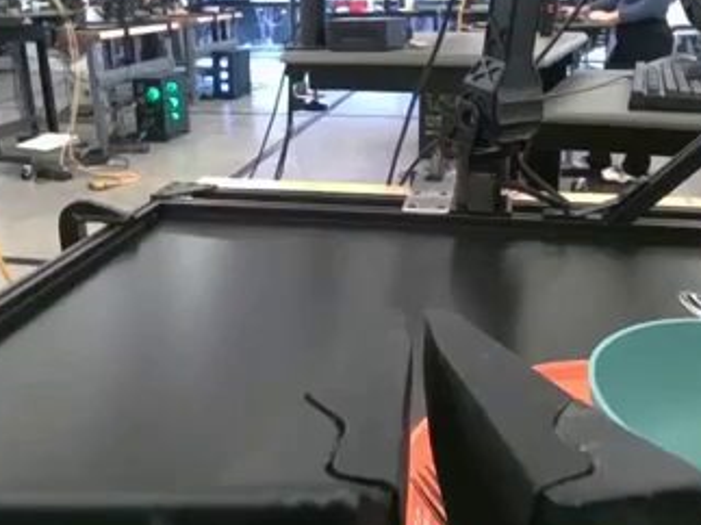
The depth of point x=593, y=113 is 110.1 cm.
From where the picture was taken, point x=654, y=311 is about 57.7 cm away.
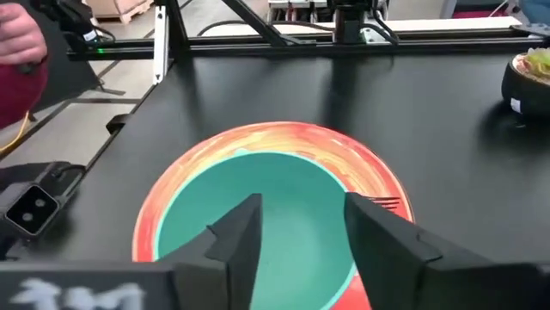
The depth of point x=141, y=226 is 26.7 cm.
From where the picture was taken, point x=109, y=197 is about 33.1 cm away.
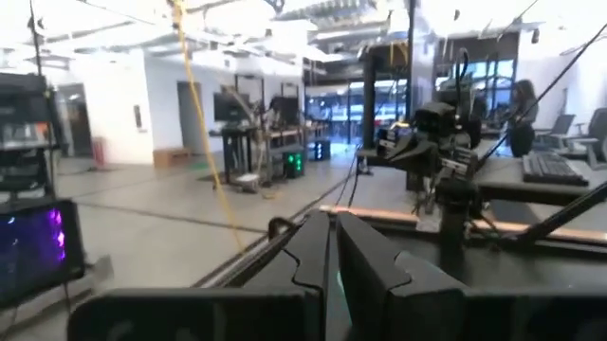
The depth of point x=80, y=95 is 564.8 cm.
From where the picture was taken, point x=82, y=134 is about 572.5 cm away.
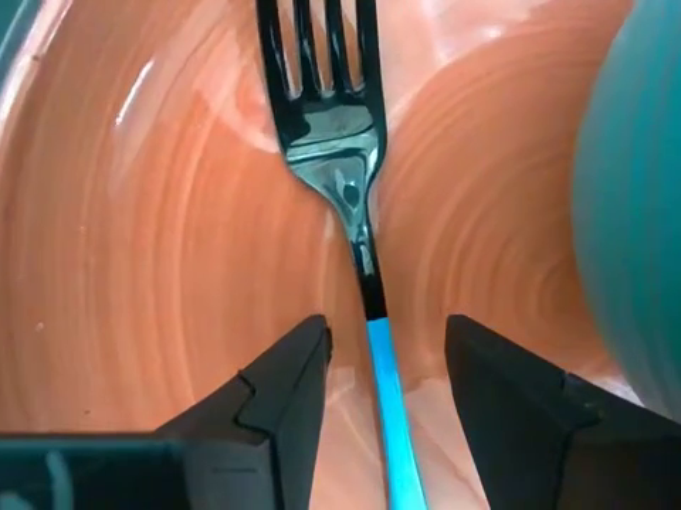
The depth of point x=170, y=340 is 10.1 cm.
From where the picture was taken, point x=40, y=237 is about 9.2 cm away.
